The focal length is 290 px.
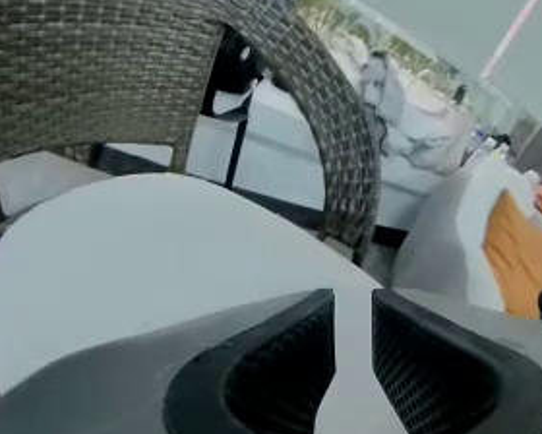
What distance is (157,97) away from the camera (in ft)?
1.077

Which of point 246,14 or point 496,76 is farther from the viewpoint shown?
point 496,76

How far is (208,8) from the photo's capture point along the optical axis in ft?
0.966

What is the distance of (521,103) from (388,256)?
0.939 m

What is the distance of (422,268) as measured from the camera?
2.432ft

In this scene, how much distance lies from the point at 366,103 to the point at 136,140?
62.1cm

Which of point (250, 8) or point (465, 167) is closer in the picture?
point (250, 8)

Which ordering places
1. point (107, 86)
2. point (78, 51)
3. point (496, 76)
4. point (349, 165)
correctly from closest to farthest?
point (78, 51)
point (107, 86)
point (349, 165)
point (496, 76)

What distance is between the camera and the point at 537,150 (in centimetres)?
112.2

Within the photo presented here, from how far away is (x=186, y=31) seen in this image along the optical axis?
0.985 feet

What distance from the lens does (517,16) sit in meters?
0.674

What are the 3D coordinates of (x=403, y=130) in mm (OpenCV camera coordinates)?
(362, -231, 723)

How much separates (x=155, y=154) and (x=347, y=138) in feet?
2.047

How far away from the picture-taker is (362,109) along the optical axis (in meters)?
0.358

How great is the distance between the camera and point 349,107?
0.359 m

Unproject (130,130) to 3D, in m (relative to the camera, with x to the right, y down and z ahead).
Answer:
(-0.169, -0.094, 0.335)

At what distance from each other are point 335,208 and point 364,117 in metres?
0.129

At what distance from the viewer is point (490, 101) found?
96.4 cm

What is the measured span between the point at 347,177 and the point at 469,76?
0.945 metres

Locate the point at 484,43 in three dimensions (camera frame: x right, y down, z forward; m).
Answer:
(0.777, -0.625, 0.762)

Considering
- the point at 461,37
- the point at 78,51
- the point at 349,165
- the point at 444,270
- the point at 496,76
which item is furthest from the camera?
the point at 496,76

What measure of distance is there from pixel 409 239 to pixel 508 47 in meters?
0.870

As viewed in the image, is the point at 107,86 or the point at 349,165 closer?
the point at 107,86
